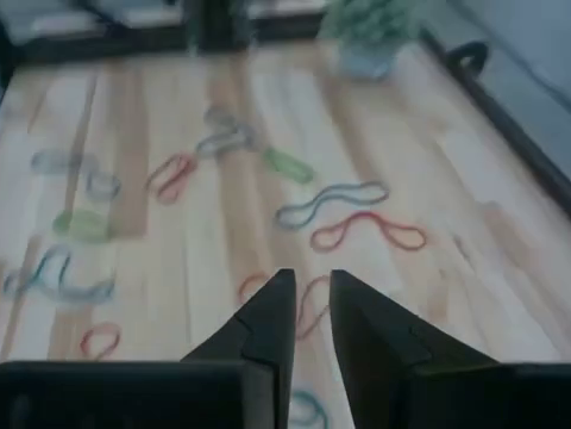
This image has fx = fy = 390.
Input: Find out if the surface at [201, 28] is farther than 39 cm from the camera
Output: Yes.
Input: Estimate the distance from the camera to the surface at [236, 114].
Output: It's 57.6 cm away.
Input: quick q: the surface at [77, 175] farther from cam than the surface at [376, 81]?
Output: No.
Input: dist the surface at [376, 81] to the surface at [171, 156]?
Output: Approximately 35.0 cm.
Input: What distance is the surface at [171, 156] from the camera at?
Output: I'd estimate 51.9 cm.
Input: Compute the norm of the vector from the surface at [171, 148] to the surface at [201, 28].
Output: About 27.1 cm.
